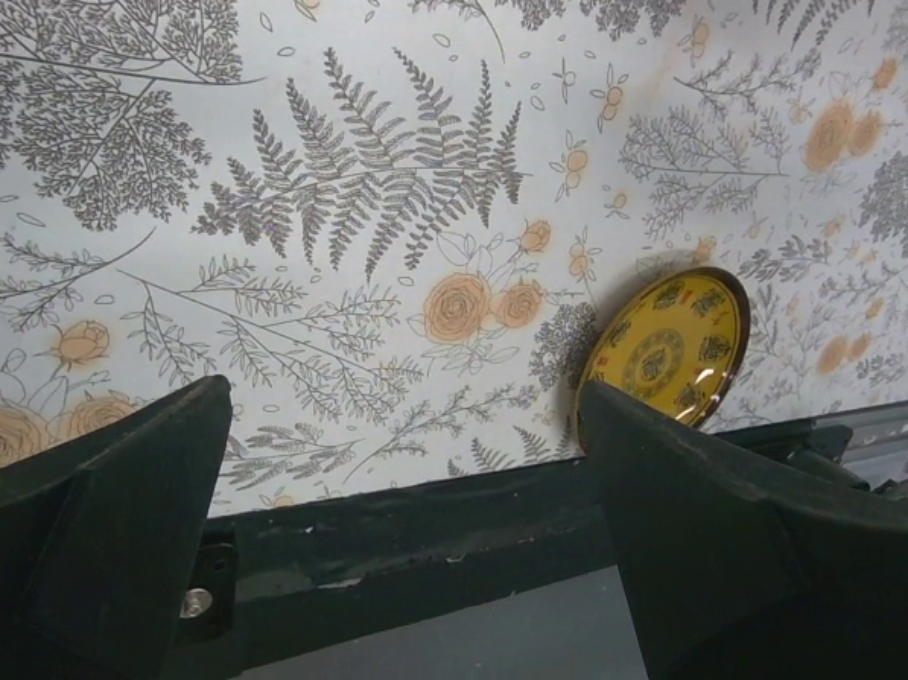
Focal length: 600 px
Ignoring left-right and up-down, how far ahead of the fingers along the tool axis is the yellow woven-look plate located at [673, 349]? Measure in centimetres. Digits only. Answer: 16.4
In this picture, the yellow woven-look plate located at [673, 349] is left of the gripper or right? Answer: right
